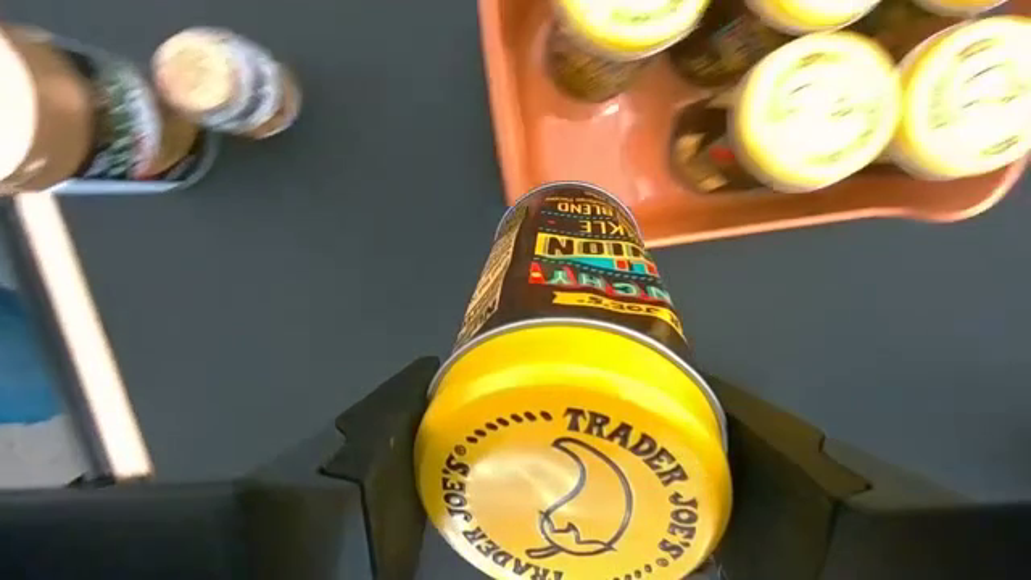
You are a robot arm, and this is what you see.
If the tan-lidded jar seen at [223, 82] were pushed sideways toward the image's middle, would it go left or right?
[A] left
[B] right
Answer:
B
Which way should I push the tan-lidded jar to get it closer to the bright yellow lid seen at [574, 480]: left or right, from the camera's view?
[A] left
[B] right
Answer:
B
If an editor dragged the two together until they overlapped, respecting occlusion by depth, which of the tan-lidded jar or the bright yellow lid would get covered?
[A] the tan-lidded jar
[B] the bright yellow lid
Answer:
A
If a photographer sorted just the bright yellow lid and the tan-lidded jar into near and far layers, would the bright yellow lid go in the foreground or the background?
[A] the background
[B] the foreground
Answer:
B
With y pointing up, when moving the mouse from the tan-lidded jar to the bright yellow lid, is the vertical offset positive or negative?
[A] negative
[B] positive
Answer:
A
